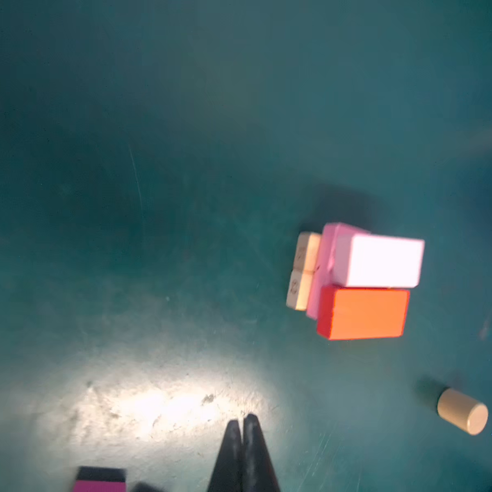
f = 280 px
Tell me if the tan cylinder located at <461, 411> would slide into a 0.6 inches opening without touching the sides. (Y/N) N
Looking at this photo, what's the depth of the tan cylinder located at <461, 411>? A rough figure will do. 10 inches
